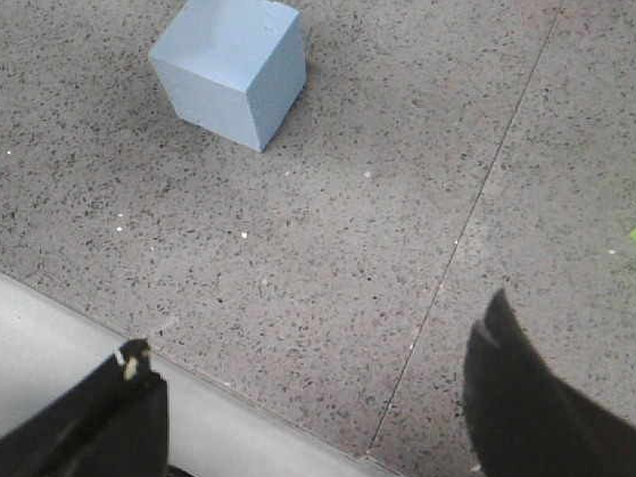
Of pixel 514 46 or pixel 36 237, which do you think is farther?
pixel 514 46

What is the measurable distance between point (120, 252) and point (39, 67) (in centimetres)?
15.4

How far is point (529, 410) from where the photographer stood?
0.09 meters

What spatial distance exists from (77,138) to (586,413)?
33.8cm

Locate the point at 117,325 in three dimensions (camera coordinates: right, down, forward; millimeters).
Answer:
(-108, 46, 300)

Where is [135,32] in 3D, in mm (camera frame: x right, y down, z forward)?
(-125, -141, 378)

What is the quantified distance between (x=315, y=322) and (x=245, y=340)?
3.8 cm

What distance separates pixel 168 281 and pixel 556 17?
0.29 m

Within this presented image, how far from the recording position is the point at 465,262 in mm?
304

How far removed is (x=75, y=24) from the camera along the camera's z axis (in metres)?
0.38

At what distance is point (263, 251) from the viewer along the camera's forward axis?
313 mm

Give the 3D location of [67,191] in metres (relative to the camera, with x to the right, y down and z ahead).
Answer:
(-0.151, -0.028, 0.333)

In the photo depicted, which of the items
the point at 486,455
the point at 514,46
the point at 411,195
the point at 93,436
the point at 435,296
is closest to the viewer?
the point at 93,436

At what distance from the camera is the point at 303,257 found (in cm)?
31.0

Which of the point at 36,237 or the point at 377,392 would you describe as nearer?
the point at 377,392

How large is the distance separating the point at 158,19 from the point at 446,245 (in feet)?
0.81

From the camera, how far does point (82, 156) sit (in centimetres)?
34.3

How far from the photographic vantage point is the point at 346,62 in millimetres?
359

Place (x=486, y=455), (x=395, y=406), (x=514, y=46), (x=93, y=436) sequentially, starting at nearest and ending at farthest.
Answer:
(x=93, y=436)
(x=486, y=455)
(x=395, y=406)
(x=514, y=46)

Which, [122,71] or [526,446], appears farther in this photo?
[122,71]

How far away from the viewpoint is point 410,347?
0.945ft

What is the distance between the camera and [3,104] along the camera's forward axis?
361mm
